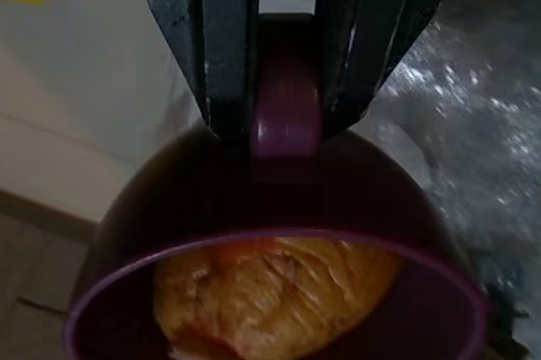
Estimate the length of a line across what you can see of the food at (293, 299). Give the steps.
Physical size: about 5.9 cm
Opposite edges: (158, 322), (390, 284)
Apparent size = sqrt((390 - 158)^2 + (322 - 284)^2) = 235 px
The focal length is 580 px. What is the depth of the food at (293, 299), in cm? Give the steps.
Depth = focal length * physical size / apparent size = 580 * 5.9 / 235 = 14.6 cm
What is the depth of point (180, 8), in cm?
7.2
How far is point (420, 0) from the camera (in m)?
0.072
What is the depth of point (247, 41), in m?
0.075
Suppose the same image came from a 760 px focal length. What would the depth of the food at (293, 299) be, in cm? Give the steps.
Depth = focal length * physical size / apparent size = 760 * 5.9 / 235 = 19.1 cm
